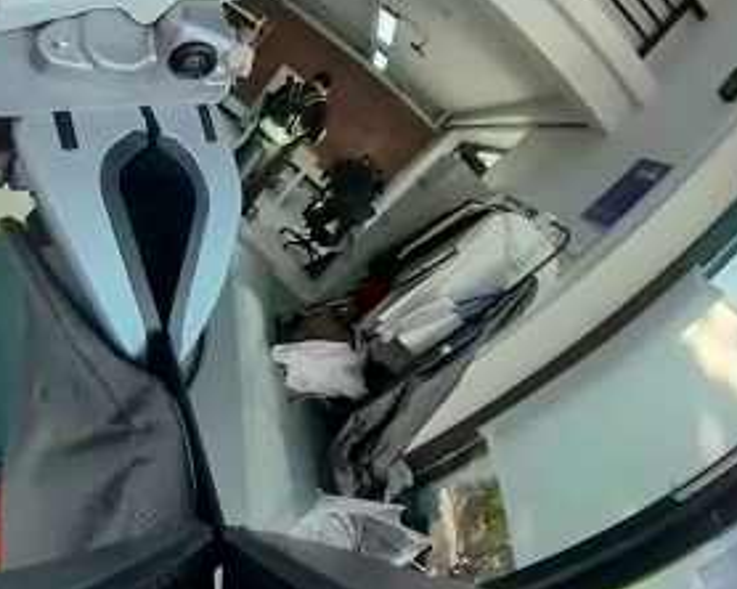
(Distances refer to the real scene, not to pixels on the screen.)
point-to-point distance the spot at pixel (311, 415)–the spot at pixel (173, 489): 2.10 meters
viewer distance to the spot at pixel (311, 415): 2.11 meters
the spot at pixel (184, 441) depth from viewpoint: 0.11 meters
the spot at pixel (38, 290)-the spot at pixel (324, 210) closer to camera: the spot at pixel (38, 290)
